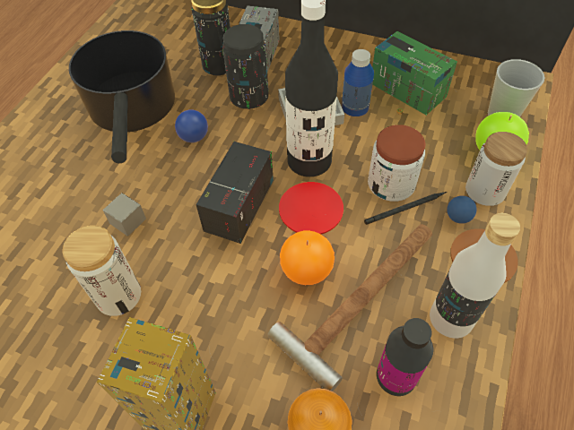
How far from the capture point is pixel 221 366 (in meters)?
0.701

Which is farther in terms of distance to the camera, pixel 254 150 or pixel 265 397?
pixel 254 150

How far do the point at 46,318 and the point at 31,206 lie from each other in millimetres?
212

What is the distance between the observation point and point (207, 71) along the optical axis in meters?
1.025

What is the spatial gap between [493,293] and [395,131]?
294 mm

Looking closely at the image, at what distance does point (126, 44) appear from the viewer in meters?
0.989

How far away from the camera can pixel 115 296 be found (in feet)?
2.292

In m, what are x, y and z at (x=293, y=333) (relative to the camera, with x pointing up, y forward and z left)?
(-0.159, 0.705, -0.009)

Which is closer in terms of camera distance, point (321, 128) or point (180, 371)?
point (180, 371)

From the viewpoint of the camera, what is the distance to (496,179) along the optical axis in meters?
0.784

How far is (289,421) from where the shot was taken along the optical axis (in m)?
0.614

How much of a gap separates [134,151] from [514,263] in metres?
0.644

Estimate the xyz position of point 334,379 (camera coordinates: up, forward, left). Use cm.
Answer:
(-20.6, 66.2, -5.9)

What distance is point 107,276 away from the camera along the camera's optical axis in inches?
25.88

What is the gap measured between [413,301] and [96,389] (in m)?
0.445

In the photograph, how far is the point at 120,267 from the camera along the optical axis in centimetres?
67.4
